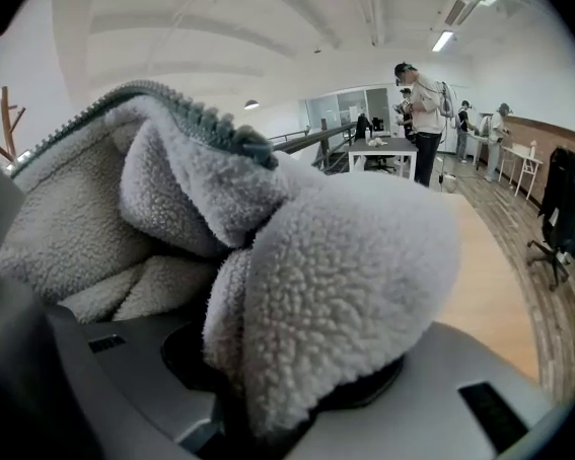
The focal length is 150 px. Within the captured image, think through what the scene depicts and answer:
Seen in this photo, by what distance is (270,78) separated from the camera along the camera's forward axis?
3.850 meters

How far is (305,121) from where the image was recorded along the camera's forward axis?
203.41 inches

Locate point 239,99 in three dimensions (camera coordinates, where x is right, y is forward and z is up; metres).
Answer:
(-1.850, 4.681, 5.146)

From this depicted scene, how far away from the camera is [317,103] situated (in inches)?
191.45

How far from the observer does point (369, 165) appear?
105.56 inches

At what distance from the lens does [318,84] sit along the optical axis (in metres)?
3.911

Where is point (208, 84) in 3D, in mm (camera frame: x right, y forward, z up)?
(-2345, 3104, 4352)

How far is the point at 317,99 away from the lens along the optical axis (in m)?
4.751

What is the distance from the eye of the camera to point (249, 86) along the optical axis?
4.129 meters

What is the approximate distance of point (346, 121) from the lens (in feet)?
16.414

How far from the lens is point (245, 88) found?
4.169 metres
